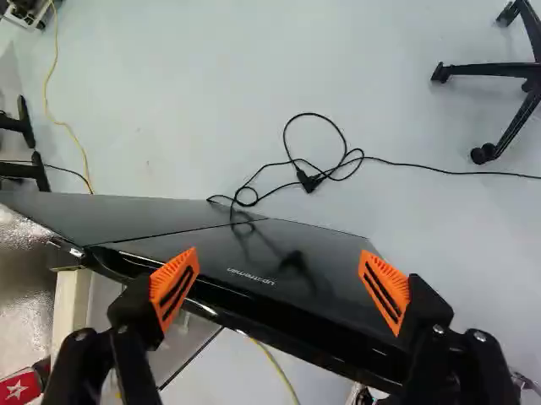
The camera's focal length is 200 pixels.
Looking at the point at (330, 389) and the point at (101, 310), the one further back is the point at (330, 389).
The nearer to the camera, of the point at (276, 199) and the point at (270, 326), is the point at (270, 326).
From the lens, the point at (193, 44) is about 1.204 metres away.
